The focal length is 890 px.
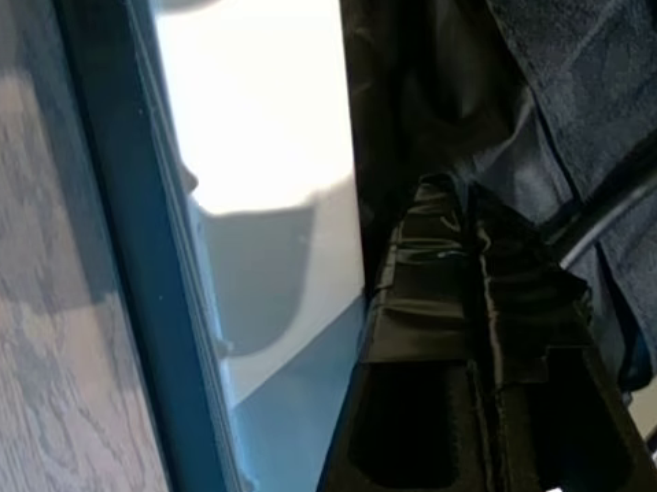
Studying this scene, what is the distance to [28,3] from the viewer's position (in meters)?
0.49

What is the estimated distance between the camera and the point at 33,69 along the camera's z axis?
50.5 centimetres

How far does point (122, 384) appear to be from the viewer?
1.950 ft

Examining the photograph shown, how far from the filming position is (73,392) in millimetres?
586

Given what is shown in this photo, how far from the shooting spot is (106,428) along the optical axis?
0.60 m

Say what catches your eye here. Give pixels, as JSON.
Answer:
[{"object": "thin dark bar handle", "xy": [128, 248]}]

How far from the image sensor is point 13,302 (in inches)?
21.63
